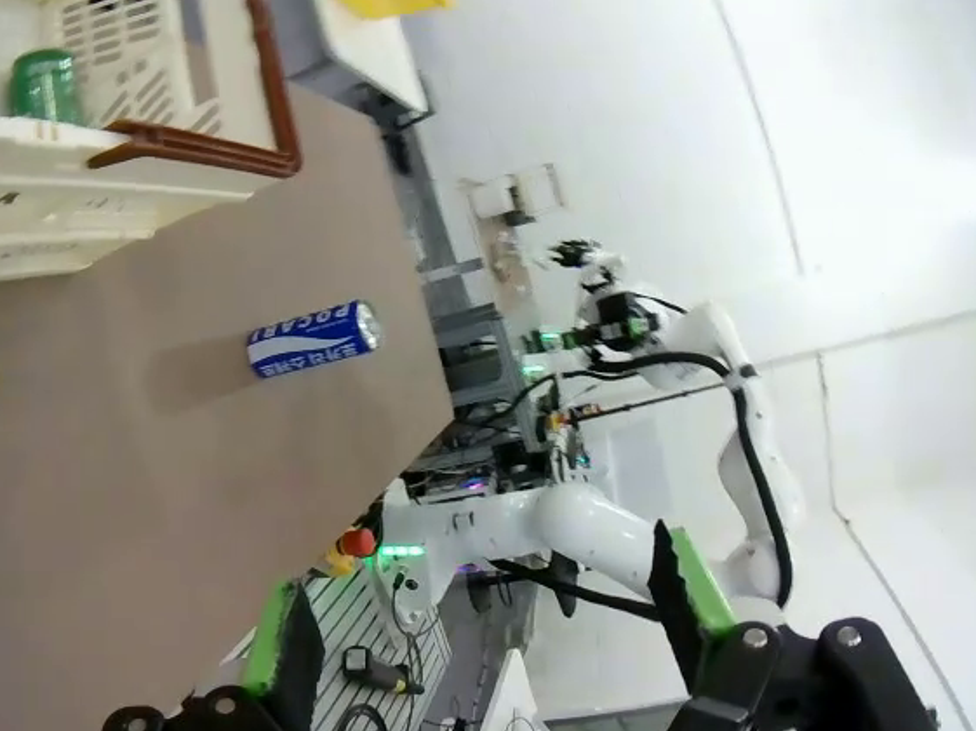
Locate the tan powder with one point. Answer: I can't answer that: there isn't a tan powder in the photo.
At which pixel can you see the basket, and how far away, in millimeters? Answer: column 9, row 201, 223 mm
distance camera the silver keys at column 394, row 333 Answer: The camera can't see the silver keys from here.
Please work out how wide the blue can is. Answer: 49 mm
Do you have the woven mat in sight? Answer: no
